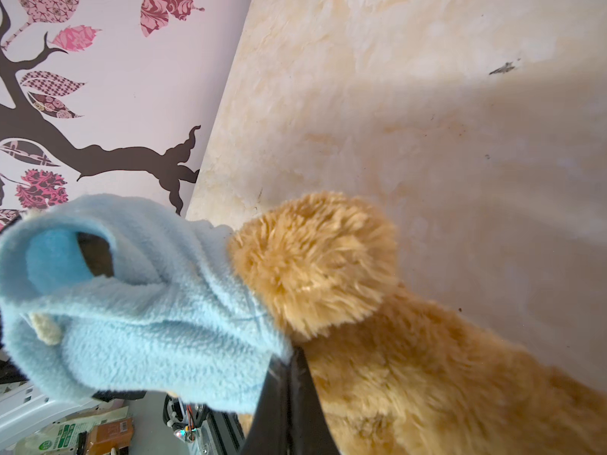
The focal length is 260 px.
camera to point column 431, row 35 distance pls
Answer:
~22.4 centimeters
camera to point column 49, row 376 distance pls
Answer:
~10.2 centimeters
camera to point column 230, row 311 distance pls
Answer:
~9.2 centimeters
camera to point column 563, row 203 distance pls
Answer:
~15.3 centimeters
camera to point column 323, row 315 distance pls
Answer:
~8.8 centimeters
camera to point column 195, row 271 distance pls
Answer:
~9.8 centimeters
